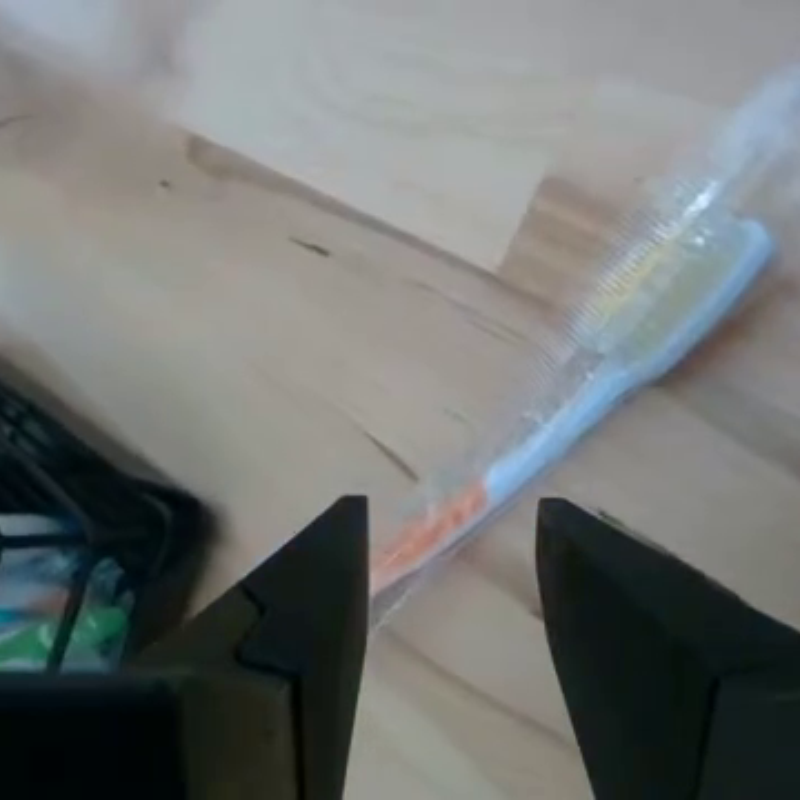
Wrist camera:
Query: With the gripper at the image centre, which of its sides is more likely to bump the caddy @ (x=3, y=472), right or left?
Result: left
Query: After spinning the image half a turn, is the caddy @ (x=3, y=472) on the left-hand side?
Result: no
